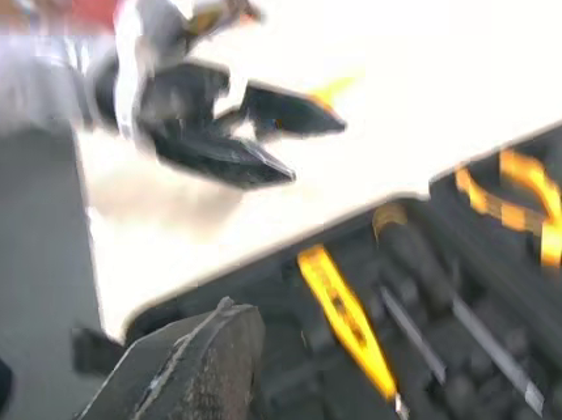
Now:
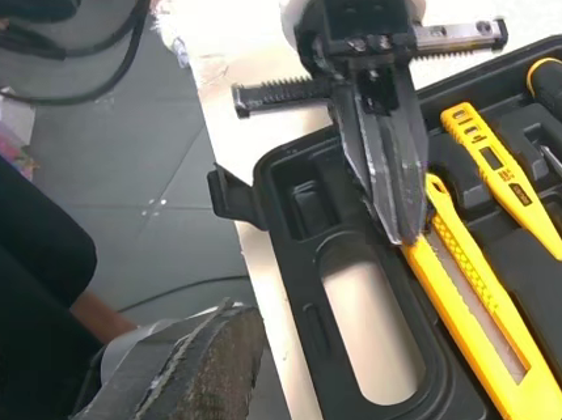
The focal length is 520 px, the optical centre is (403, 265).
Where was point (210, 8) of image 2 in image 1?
[112, 165]
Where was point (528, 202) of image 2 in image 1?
[365, 343]
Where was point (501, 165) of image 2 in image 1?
[345, 309]
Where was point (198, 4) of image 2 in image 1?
[102, 161]
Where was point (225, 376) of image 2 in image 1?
on the gripper
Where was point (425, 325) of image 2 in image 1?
out of view
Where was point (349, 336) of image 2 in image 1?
out of view
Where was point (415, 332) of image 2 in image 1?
out of view
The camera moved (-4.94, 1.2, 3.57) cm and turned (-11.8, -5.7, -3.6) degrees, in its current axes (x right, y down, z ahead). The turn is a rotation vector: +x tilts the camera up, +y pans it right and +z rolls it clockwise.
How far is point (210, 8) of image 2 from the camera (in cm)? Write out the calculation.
In image 1: (112, 165)
Lens distortion: small
Corrected for the turn = (112, 165) rotated by (11.8, 5.7, 3.6) degrees = (170, 39)
Disparity in x = 170 - 210 = -40 px
Pixels from centre = 170 - 403 = -233 px
Depth = (focal length × move right - pixels from centre × move ahead) / disparity = (520 × (-4.94) - (-233) × 3.57) / (-40) = (-2568.8 - (-831.81)) / (-40) = -1736.99 / (-40) = 43.4 cm
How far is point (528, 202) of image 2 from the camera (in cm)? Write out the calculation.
In image 1: (365, 343)
Lens distortion: small
Corrected for the turn = (365, 343) rotated by (11.8, 5.7, 3.6) degrees = (416, 234)
Disparity in x = 416 - 528 = -112 px
Pixels from centre = 416 - 403 = 13 px
Depth = (focal length × move right - pixels from centre × move ahead) / disparity = (520 × (-4.94) - 13 × 3.57) / (-112) = (-2568.8 - 46.41) / (-112) = -2615.21 / (-112) = 23.4 cm
